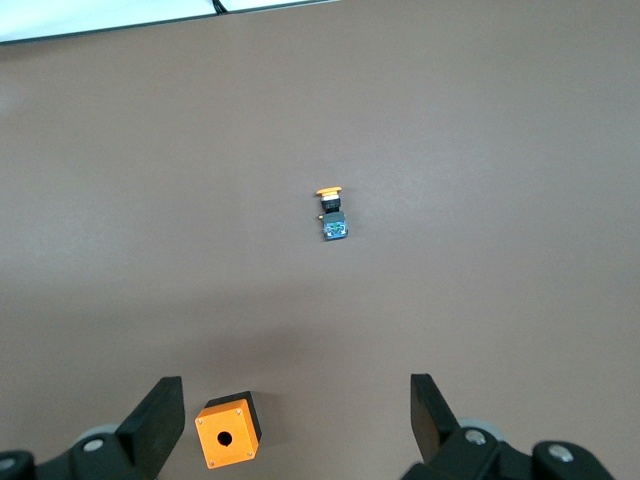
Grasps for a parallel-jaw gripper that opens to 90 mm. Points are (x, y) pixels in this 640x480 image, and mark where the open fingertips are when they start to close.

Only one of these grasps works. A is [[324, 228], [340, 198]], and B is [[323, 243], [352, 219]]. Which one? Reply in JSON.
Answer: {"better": "B", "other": "too_narrow"}

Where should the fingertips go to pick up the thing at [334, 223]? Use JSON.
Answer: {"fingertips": [[315, 216], [348, 210]]}

